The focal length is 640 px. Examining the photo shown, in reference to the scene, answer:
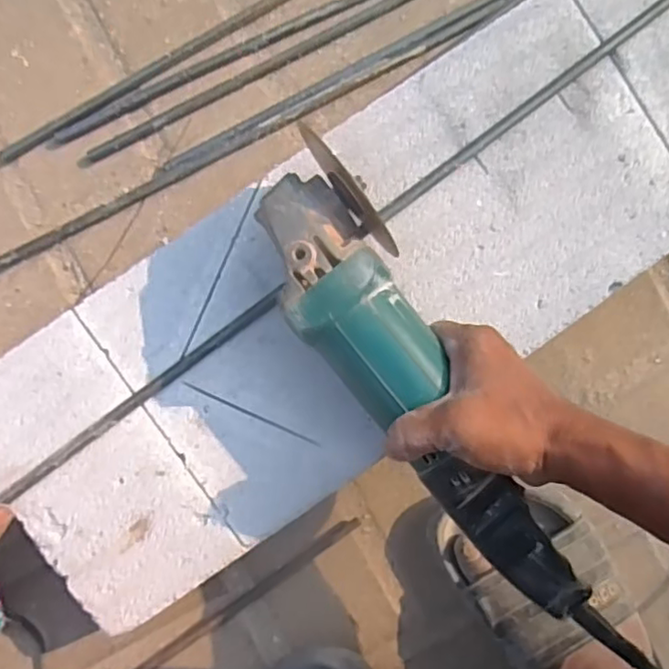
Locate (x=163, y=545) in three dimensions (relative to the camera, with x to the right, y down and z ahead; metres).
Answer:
(-0.117, 0.147, 0.450)

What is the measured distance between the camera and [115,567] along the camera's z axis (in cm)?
45.1

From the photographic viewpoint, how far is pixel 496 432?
332mm

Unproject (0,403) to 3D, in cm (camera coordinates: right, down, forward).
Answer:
(-22.1, 4.9, 46.4)

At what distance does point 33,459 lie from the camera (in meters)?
0.461

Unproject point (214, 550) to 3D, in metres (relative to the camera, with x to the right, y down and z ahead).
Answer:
(-0.082, 0.151, 0.448)

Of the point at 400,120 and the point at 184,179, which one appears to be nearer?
the point at 400,120

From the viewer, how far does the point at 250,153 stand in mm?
538

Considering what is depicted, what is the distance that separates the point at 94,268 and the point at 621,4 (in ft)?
1.423

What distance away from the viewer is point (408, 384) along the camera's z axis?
368mm

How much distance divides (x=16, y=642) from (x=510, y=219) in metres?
0.499

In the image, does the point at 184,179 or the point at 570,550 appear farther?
the point at 184,179

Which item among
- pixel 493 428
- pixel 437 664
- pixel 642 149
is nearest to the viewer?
pixel 493 428

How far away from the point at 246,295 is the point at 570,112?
0.259 meters

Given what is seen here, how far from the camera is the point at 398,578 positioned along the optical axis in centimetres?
50.9

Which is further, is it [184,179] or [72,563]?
[184,179]

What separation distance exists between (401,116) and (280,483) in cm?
26.5

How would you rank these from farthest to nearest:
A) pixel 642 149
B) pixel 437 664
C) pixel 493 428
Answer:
pixel 437 664, pixel 642 149, pixel 493 428

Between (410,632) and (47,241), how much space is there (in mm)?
422

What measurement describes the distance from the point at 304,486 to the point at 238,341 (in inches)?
4.34

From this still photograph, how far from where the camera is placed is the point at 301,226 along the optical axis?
0.376m

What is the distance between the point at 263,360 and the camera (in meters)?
0.456

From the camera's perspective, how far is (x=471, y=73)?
45.6 cm
